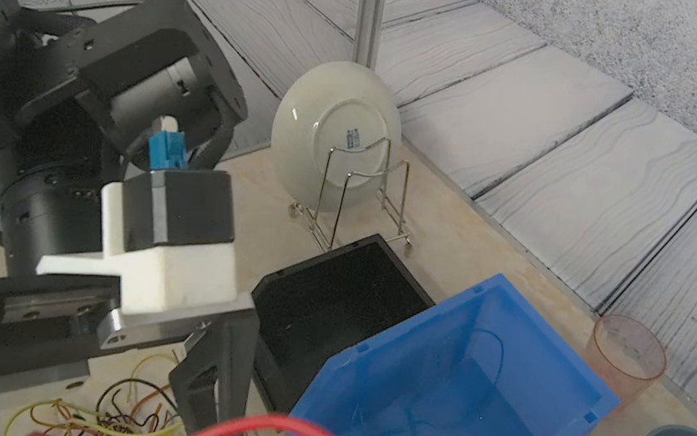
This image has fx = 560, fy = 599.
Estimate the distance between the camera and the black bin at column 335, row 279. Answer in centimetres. 61.5
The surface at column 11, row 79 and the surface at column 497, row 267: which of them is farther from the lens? surface at column 497, row 267
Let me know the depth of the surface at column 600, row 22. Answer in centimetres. 57.1
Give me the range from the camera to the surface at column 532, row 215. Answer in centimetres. 73.5
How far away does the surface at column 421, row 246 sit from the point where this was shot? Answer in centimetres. 72.5
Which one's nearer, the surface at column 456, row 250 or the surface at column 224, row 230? surface at column 224, row 230
